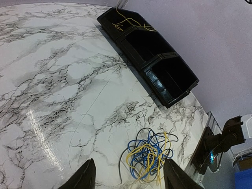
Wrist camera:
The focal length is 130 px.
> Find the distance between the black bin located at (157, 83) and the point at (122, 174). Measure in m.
About 0.229 m apart.
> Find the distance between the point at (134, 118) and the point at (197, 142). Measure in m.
About 0.238 m apart.
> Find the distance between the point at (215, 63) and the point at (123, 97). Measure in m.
About 0.422 m apart.
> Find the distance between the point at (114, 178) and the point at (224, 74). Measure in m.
About 0.536 m apart.
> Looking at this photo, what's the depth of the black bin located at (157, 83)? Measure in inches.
13.2 in from the camera.
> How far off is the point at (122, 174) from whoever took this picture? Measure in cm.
Close to 20.9 cm.
